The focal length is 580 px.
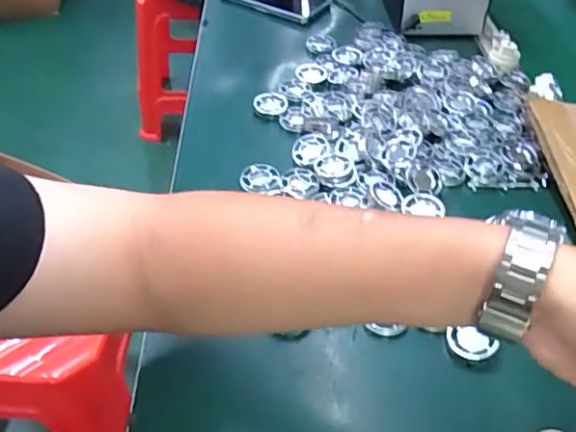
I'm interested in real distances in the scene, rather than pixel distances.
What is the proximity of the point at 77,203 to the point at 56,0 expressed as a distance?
7.107 ft

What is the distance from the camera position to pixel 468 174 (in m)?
0.596

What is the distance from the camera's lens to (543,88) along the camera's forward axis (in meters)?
0.690

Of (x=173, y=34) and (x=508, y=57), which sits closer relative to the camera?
(x=508, y=57)

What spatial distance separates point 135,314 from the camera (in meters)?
0.363

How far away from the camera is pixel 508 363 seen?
0.435 meters

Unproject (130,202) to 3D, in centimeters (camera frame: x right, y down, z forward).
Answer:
(-9.6, -0.8, 36.3)

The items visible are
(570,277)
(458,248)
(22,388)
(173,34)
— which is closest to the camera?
(570,277)

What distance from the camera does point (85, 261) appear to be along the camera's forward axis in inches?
13.81

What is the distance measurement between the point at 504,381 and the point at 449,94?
14.77 inches

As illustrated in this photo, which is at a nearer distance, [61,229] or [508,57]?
[61,229]

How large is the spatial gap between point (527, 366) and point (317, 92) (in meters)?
0.402

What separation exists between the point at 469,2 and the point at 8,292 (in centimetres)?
72.4

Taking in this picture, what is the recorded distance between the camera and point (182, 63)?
1.979 m

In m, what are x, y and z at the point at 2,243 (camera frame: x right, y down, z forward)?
(-0.137, 0.013, 0.287)

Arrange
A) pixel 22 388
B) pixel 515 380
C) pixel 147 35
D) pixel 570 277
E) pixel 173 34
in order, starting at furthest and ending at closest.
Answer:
pixel 173 34, pixel 147 35, pixel 22 388, pixel 515 380, pixel 570 277

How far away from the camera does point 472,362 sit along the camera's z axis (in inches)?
17.33

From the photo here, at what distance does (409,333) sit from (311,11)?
0.587 m

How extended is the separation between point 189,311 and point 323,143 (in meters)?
0.307

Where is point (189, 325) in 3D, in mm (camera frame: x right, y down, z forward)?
(-60, 67, 363)

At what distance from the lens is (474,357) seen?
441mm

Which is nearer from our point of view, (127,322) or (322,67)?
(127,322)

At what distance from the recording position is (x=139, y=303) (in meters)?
0.357
